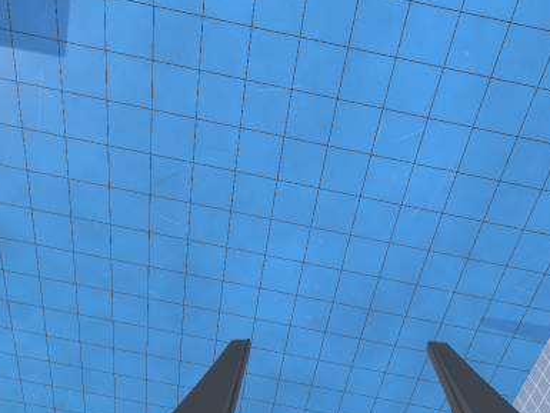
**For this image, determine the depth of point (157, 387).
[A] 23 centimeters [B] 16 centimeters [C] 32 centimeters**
A

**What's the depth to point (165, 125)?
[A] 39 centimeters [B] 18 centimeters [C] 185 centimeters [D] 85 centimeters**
B

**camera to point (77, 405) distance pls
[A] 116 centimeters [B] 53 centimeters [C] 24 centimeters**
C

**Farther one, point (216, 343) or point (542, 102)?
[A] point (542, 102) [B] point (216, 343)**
B

